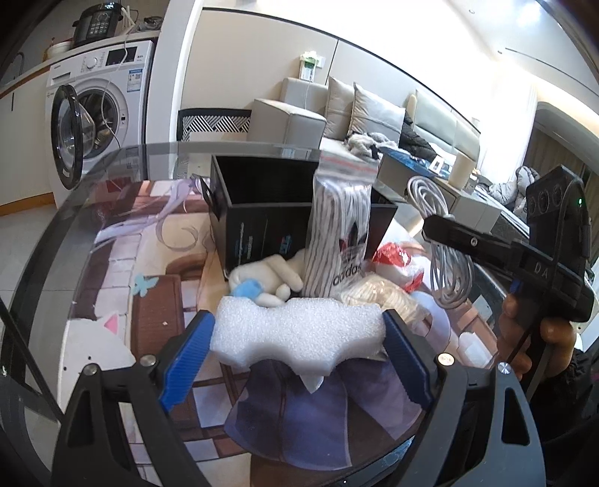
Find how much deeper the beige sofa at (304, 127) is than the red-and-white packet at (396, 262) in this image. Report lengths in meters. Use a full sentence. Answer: The camera's distance to the beige sofa at (304, 127) is greater than its distance to the red-and-white packet at (396, 262) by 0.668 meters.
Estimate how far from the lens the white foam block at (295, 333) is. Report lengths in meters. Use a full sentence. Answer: From the viewpoint of this photo, the white foam block at (295, 333) is 0.106 meters away.
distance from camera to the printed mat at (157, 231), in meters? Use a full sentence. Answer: The distance between the lens and the printed mat at (157, 231) is 0.219 meters.
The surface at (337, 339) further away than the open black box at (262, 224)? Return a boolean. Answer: False
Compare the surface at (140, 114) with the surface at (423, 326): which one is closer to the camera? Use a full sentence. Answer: Between the surface at (140, 114) and the surface at (423, 326), the one closer to the camera is the surface at (423, 326).
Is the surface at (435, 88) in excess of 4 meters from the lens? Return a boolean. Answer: False
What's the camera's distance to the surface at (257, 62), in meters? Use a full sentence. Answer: The image puts the surface at (257, 62) at a depth of 1.183 meters.
